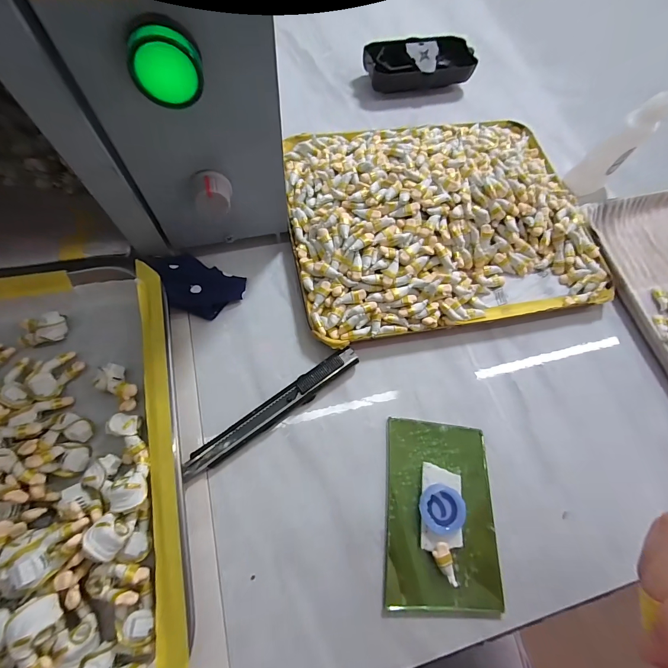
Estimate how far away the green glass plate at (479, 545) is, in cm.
20.8
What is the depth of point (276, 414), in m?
0.220
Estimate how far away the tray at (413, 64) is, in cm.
34.8
